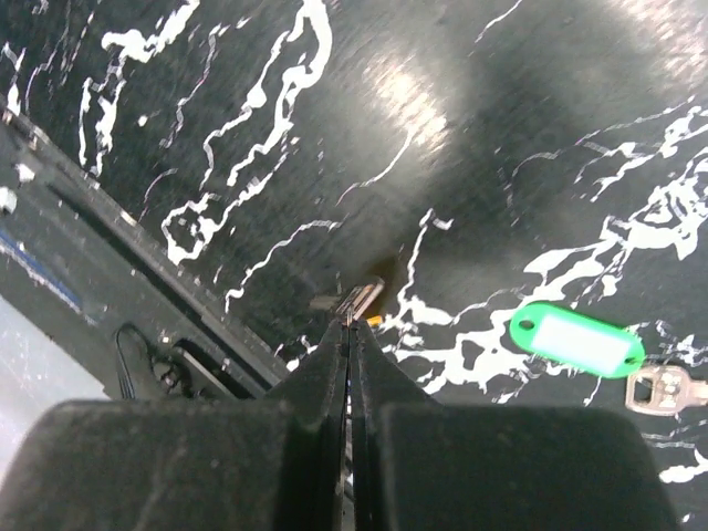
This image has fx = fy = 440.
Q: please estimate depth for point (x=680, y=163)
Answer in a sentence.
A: Looking through the camera, point (x=680, y=163) is about 13.0cm away.
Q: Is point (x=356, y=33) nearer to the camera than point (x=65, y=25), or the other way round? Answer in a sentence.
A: Out of point (x=65, y=25) and point (x=356, y=33), closest to the camera is point (x=356, y=33).
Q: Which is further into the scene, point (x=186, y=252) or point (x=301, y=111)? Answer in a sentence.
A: Of point (x=186, y=252) and point (x=301, y=111), the more distant from the viewpoint is point (x=186, y=252).
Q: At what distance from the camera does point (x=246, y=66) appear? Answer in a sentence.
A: The scene depth at point (x=246, y=66) is 16.2cm.
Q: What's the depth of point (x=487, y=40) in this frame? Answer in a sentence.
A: Point (x=487, y=40) is at a depth of 13.2cm.
